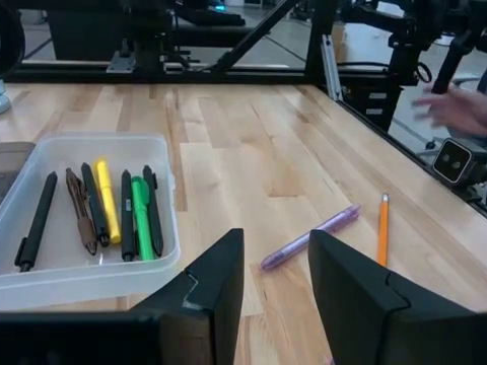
Query: From the camera's view, is it false that the purple pen near (347,216) is to the left of the gripper?
Result: Yes
Query: Plotting raw top-origin pixel (x, y) centers on a standard y-up chart, which point sits nearer the chart's bottom, the green pen near (139,184) or the orange pencil near (383,243)?
Result: The green pen
Query: If y coordinates were measured upward from the bottom edge of the photo, which of the green pen near (139,184) or the black pen near (28,247) would have the larger y?
Result: The green pen
Query: With the picture turned half a revolution, where would the orange pencil near (383,243) lie relative to the gripper, left or right?
Result: Left
Query: Suppose a camera move to centre the green pen near (139,184) is too large. Which side of centre will the green pen near (139,184) end up on, right or left?
Result: Right
Query: Suppose you tipped the photo onto its side so its top edge faced right. Which of the yellow highlighter near (103,180) or the black pen near (28,247) would sit nearer the left edge?
Result: The black pen
